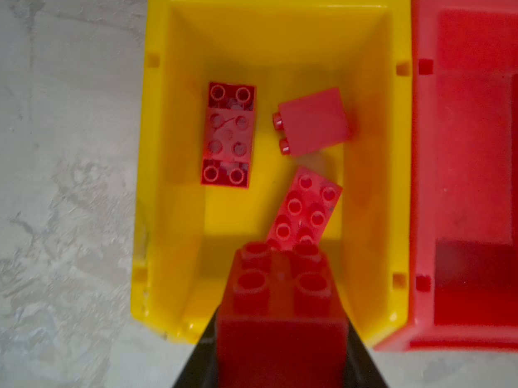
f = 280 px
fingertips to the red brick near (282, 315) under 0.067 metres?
yep
